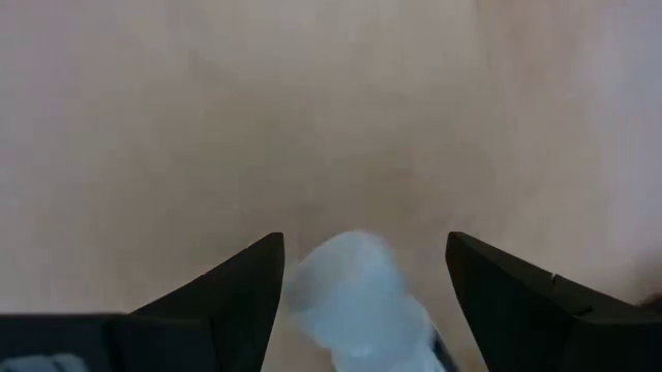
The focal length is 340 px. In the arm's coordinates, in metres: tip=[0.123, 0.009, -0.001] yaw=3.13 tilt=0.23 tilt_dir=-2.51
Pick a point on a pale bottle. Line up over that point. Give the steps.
Pale bottle: pixel (356, 295)
Spot straight below the gripper: (351, 227)
Offset right in the image: about 0.001 m
Offset up in the image: about -0.027 m
Image right, in the arm's axes = (cos(yaw), sin(yaw)) = (cos(3.13), sin(3.13)) = (-1.000, 0.012)
Image up, in the arm's axes = (-sin(yaw), cos(yaw)) = (-0.012, -1.000)
Move = offset right * image right + offset up * image up = 0.001 * (-1.000, 0.012) + (-0.027) * (-0.012, -1.000) = (-0.001, 0.027) m
Target = tip + move = (0.123, 0.009) + (-0.001, 0.027) = (0.122, 0.036) m
Length of the move = sqrt((-0.001)^2 + 0.027^2) = 0.027 m
Lined up already (within 0.02 m)? 0.027 >= 0.02, so no
